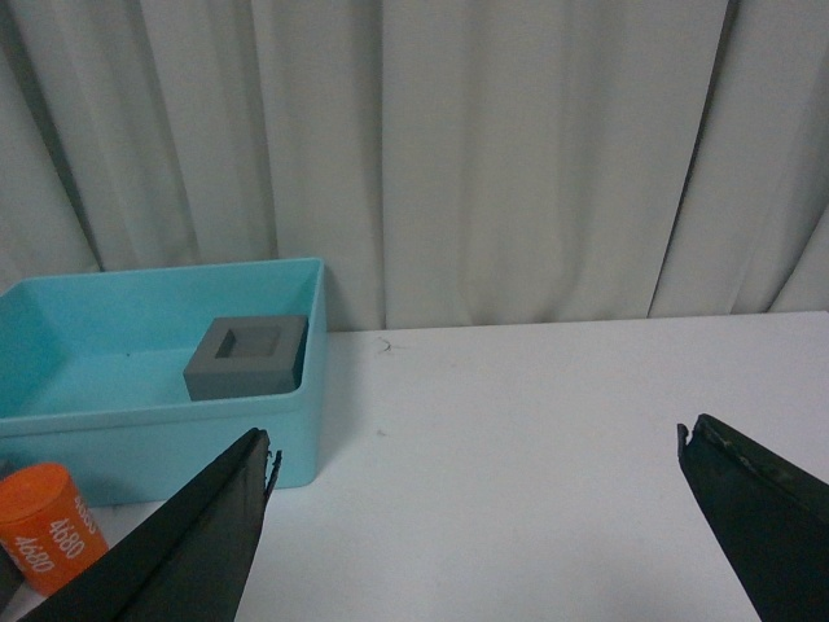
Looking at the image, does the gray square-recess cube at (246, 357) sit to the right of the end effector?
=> no
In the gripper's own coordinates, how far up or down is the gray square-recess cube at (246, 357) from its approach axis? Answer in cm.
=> down 18.9 centimeters
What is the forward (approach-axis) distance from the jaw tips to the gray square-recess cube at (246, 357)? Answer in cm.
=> 30.1 centimeters
